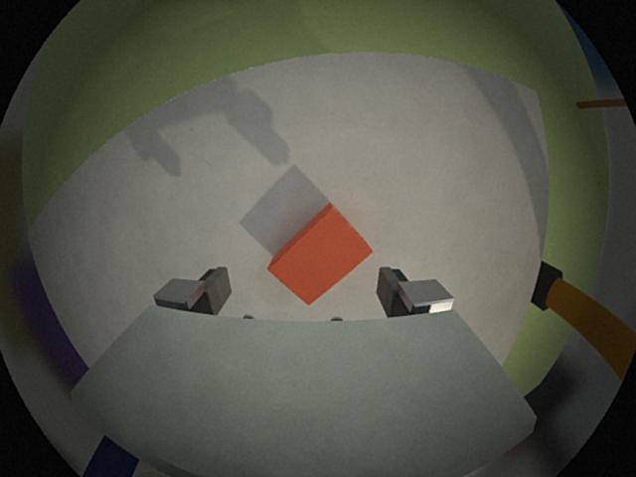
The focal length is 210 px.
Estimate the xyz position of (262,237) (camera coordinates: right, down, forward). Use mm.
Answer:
(-54, -1, 200)

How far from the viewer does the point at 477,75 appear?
0.474 ft

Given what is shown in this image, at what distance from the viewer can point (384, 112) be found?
0.167 meters

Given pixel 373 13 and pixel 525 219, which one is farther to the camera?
pixel 373 13

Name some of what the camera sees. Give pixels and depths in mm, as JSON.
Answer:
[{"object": "block", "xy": [319, 255], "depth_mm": 170}]

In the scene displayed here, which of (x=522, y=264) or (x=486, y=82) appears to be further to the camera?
(x=522, y=264)

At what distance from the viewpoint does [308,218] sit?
0.640 ft

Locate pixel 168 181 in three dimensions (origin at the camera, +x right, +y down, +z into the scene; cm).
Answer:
(-16.3, -6.2, 18.2)

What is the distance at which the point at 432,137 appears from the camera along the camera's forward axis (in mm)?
172

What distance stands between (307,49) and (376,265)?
1.013 m

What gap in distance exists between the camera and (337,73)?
0.509 feet

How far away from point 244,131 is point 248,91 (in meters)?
0.042

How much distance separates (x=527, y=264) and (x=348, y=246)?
0.318 m

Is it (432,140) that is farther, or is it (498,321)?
(498,321)

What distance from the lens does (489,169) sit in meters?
0.178

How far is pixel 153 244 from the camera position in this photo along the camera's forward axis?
20.2 cm

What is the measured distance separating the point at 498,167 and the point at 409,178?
133 mm

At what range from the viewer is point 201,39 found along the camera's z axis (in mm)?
619
